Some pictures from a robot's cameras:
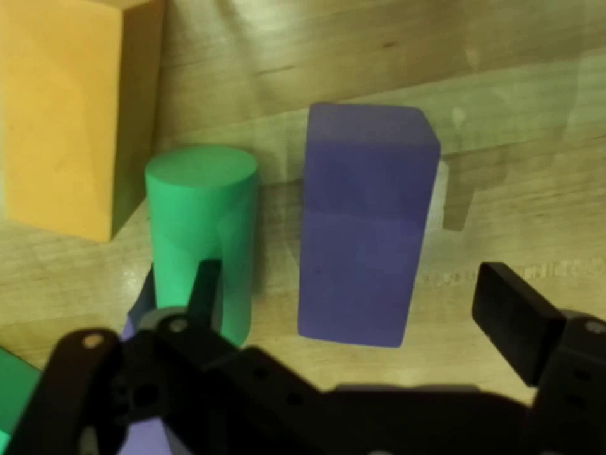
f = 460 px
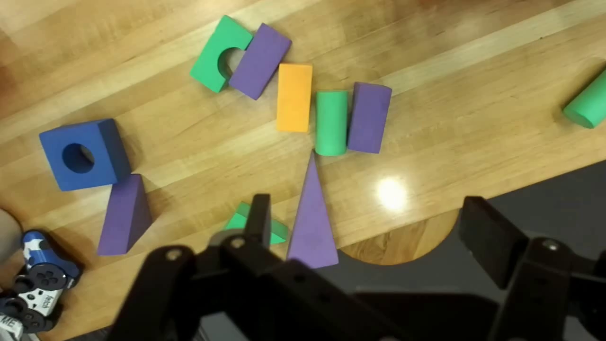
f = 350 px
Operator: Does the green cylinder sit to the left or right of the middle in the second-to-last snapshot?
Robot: left
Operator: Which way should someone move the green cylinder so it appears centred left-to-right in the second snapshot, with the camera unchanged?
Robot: left
